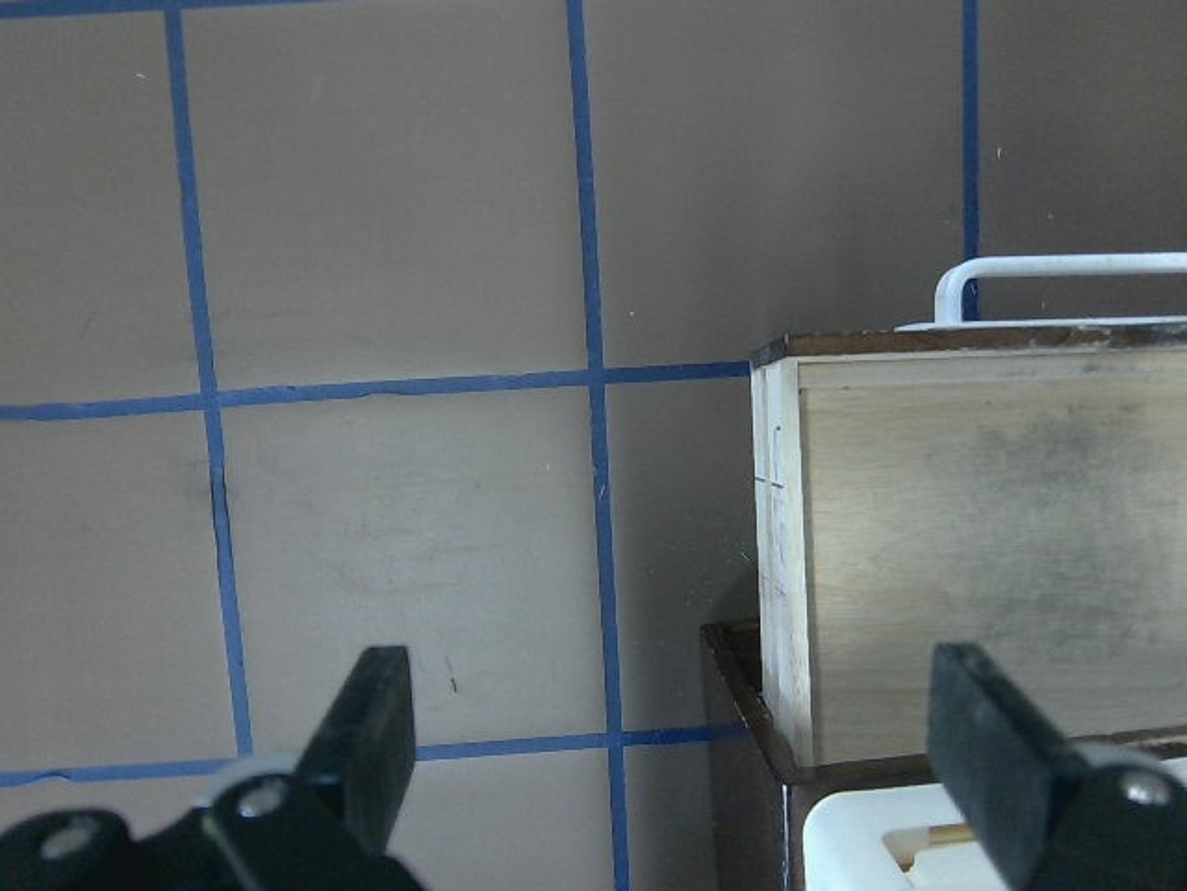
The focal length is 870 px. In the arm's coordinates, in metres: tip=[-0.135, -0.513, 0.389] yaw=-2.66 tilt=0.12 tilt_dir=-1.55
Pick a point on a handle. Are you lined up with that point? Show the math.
Handle: pixel (1058, 264)
Where the gripper would land: (607, 446)
Error right in the image ~ 0.203 m
Error up in the image ~ 0.093 m
Image right, in the arm's axes = (cos(yaw), sin(yaw)) = (cos(-2.66), sin(-2.66)) = (-0.886, -0.463)
Image up, in the arm's axes = (-sin(yaw), cos(yaw)) = (0.463, -0.886)
Move = error right * image right + error up * image up = 0.203 * (-0.886, -0.463) + 0.093 * (0.463, -0.886) = (-0.137, -0.176) m
Target = tip + move = (-0.135, -0.513) + (-0.137, -0.176) = (-0.272, -0.689) m
Distance to move = sqrt((-0.137)**2 + (-0.176)**2) = 0.223 m
Lined up (within 0.02 m)? 0.223 >= 0.02, so no
